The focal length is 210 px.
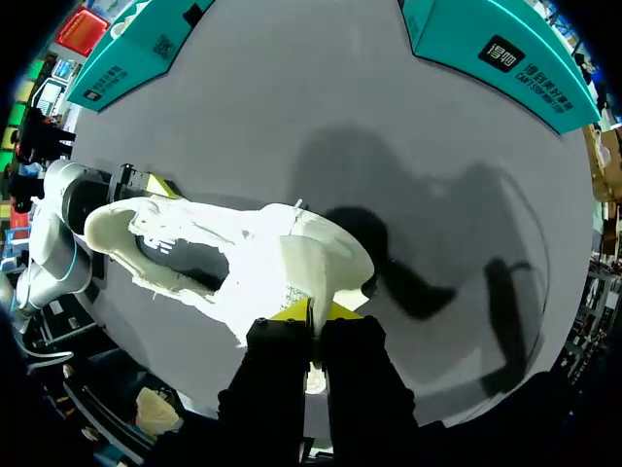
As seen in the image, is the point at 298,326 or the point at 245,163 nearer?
the point at 298,326

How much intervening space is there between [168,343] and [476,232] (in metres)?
0.475

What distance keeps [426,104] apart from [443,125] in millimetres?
32

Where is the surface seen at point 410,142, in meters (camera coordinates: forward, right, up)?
(0.188, 0.100, 0.086)

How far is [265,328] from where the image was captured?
81 millimetres

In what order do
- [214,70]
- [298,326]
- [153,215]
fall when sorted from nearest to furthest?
[298,326] → [153,215] → [214,70]

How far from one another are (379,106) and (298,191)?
0.422ft

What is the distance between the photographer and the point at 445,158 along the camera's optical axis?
18.4 cm

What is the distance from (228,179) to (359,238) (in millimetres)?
153

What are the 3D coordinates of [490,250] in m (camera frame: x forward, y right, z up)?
(0.180, 0.210, -0.032)

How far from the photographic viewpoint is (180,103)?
0.218m

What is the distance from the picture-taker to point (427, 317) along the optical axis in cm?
19.1

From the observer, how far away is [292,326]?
83 mm

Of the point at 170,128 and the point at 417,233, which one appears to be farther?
the point at 170,128

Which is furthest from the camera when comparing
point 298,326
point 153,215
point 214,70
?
point 214,70

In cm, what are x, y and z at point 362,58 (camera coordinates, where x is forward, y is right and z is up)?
(18.9, 5.9, 20.3)

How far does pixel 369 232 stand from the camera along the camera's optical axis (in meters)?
0.197

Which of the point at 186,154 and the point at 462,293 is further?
the point at 186,154

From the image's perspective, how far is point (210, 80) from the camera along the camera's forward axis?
211 mm

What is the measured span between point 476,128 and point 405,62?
4.78 inches

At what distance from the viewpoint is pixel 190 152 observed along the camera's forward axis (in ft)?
0.711

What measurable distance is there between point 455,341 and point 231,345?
0.291m

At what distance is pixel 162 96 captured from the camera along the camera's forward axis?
0.222 metres
